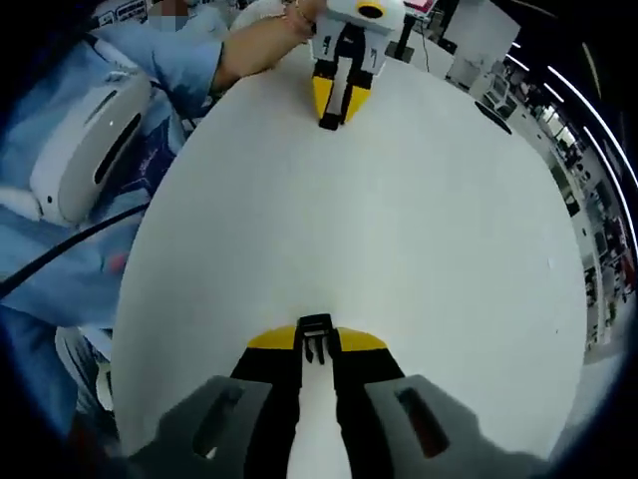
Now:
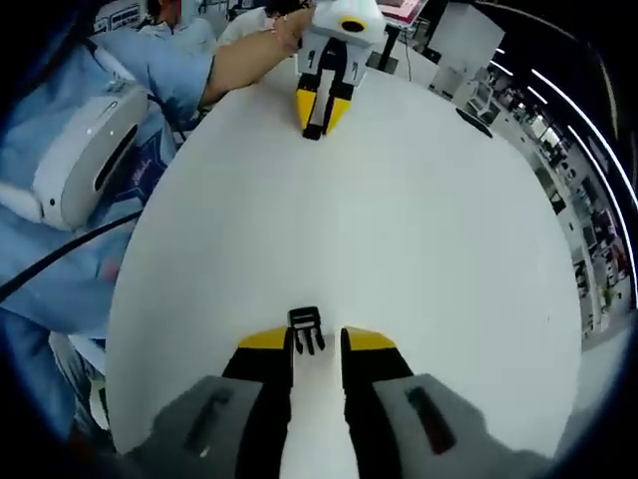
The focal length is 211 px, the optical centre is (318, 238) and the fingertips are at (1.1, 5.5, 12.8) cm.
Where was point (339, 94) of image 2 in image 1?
[357, 82]
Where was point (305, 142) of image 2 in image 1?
[321, 132]
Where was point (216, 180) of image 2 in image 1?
[226, 172]
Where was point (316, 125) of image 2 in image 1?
[333, 114]
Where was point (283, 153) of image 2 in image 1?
[297, 144]
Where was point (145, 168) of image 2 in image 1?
[151, 157]
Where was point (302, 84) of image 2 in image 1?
[318, 71]
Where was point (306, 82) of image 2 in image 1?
[322, 69]
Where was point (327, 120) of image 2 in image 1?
[345, 109]
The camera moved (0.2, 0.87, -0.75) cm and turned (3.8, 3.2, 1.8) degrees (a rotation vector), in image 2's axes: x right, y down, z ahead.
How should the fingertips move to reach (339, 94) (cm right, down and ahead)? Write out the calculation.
Match in image 1: (357, 82)
Lens distortion: too large to triangulate
Estimated depth ≈ 19.8 cm
Right of the camera ≈ 2.4 cm
Down from the camera ≈ -16.3 cm
From the fingertips = (right, down, depth) − fingertips = (2.4, -16.3, 19.8) − (1.1, 5.5, 12.8) = (1.3, -21.8, 7.0) cm
Would closing now pinch that exact spot? no
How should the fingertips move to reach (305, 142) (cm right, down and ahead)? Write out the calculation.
Match in image 1: (321, 132)
Lens distortion: small
With the camera's turn undone = (321, 132) rotated by (-3.8, -3.2, -1.8) degrees = (306, 149)
Disparity in y = 149 − 142 = 7 px, too small to triangulate
Estimated depth ≈ 21.8 cm
Right of the camera ≈ -1.4 cm
Down from the camera ≈ -10.7 cm
From the fingertips = (right, down, depth) − fingertips = (-1.4, -10.7, 21.8) − (1.1, 5.5, 12.8) = (-2.5, -16.2, 9.0) cm
Would closing now pinch that exact spot? no
